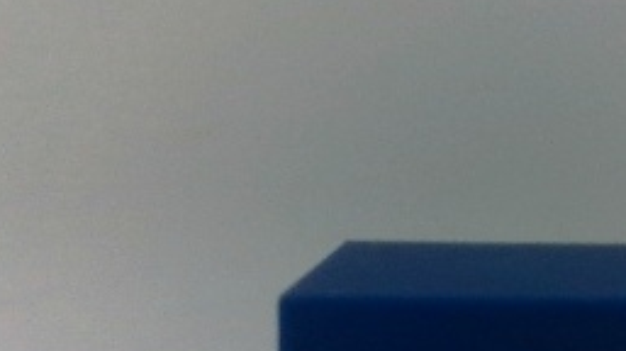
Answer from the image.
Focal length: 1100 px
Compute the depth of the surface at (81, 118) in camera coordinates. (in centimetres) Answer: 30.2 centimetres
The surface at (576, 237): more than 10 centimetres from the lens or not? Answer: Yes
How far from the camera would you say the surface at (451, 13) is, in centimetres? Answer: 29.2 centimetres
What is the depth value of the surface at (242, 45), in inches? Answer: 11.8 inches
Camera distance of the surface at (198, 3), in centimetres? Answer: 30.1 centimetres
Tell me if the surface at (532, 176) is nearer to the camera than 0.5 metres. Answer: Yes
